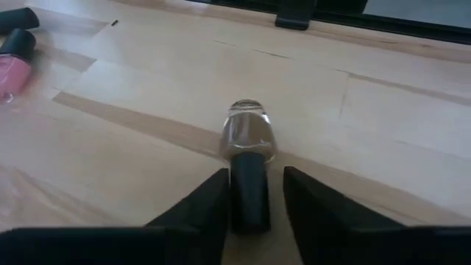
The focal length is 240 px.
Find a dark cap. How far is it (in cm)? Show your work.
Pixel: (249, 199)
Opposite edges: (246, 151), (251, 233)
Size in the image = sqrt((251 - 246)^2 + (233 - 151)^2) = 82 px
Real size: about 3.3 cm
Depth = focal length * real size / size in the image = 240 * 3.3 / 82 = 9.7 cm
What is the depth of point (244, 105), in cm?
12.2
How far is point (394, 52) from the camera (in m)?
0.160
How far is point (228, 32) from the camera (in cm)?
18.7
